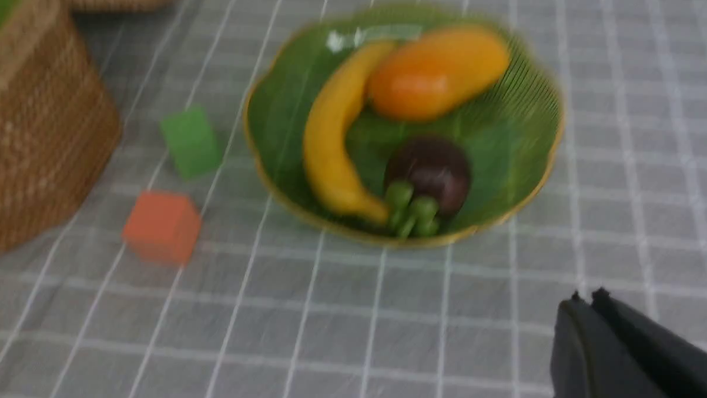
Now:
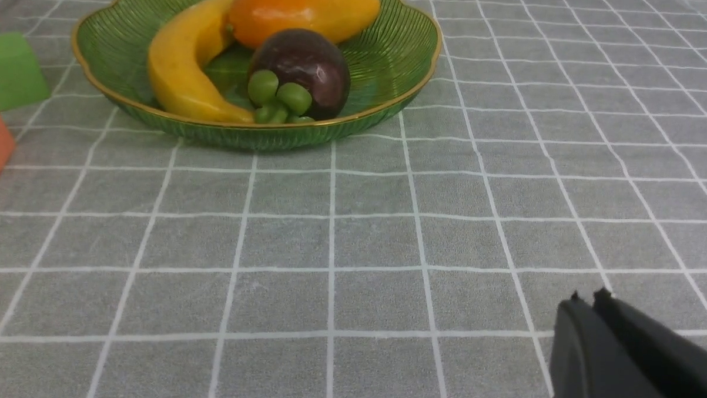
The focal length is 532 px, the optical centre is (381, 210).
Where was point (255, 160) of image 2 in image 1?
[384, 252]
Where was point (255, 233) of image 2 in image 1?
[382, 333]
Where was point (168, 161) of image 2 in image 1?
[317, 249]
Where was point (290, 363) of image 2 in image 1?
out of view
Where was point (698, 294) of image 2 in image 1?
out of view
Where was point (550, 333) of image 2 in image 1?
out of view
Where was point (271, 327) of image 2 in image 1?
out of view
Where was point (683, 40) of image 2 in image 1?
out of view
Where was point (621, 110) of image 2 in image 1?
out of view
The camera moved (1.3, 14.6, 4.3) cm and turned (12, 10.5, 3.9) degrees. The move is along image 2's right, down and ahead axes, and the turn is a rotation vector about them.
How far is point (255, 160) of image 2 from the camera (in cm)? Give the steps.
Match in image 1: (384, 252)
Lens distortion: small
With the camera's turn undone = (384, 252) rotated by (-12, -10.5, -3.9) degrees = (290, 373)
Shift in y = 373 - 160 = 213 px
Pixels from centre = 373 - 210 = 163 px
Depth = (focal length * move down - pixels from centre * move ahead) / shift = (532 * 14.6 - 163 * 4.3) / 213 = (7767.2 - 700.9) / 213 = 7066.3 / 213 = 33.2 cm
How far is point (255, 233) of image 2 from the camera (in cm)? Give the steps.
Match in image 1: (382, 333)
Lens distortion: small
With the camera's turn undone = (382, 333) rotated by (-12, -10.5, -3.9) degrees = (293, 465)
Shift in y = 465 - 233 = 232 px
Pixels from centre = 465 - 210 = 255 px
Depth = (focal length * move down - pixels from centre * move ahead) / shift = (532 * 14.6 - 255 * 4.3) / 232 = (7767.2 - 1096.5) / 232 = 6670.7 / 232 = 28.8 cm
